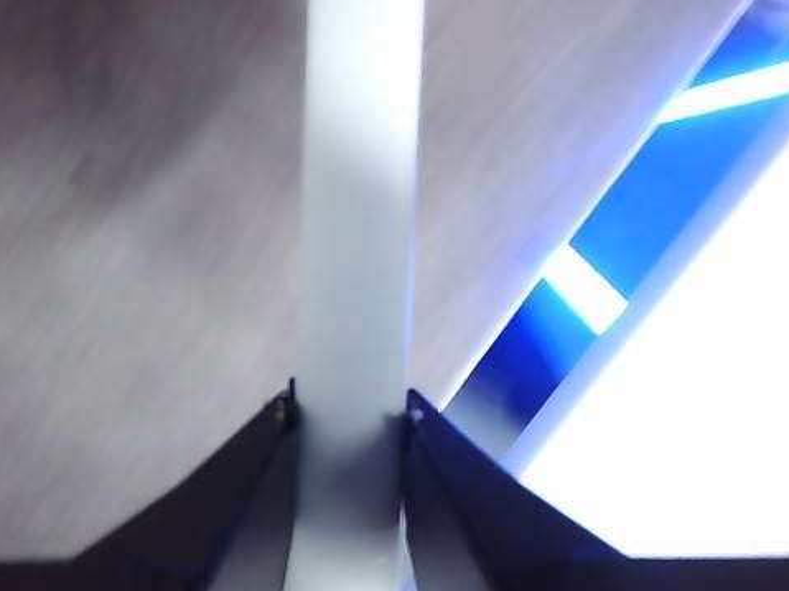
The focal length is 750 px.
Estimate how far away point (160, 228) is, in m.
0.255
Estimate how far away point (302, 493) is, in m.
0.093
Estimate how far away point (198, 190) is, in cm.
25.2
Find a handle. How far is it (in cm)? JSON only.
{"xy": [361, 198], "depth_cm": 10.9}
